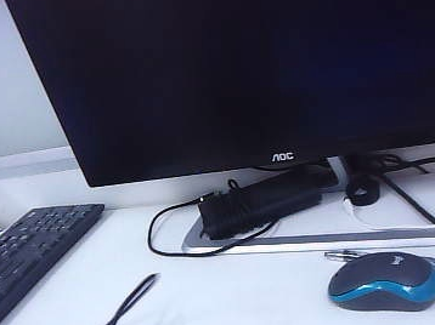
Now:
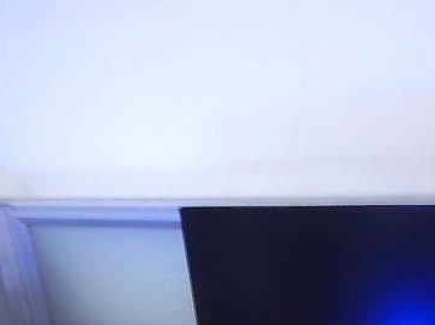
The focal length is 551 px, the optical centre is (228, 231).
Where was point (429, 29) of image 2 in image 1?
out of view
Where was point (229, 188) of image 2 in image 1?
out of view
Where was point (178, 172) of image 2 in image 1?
out of view
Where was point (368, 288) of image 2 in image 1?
out of view
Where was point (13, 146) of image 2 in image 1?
out of view
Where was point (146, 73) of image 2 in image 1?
out of view
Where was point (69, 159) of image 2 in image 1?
out of view
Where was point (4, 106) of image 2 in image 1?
out of view
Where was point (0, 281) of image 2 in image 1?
out of view
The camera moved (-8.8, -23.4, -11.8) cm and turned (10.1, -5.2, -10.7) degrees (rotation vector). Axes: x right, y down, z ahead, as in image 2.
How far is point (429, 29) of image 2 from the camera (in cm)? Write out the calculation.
Same point in image 1: out of view, so can't triangulate
Depth ≈ 66.5 cm
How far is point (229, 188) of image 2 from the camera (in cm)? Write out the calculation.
Same point in image 1: out of view, so can't triangulate
Depth ≈ 85.5 cm
